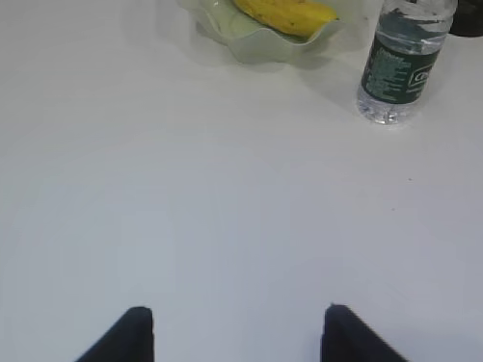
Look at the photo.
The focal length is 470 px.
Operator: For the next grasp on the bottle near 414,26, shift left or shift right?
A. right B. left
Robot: A. right
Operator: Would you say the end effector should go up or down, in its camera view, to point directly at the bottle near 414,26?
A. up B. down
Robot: A. up
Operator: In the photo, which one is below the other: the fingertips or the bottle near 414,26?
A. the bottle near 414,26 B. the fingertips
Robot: B. the fingertips
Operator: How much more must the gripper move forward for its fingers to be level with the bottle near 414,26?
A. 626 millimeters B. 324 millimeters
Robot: B. 324 millimeters
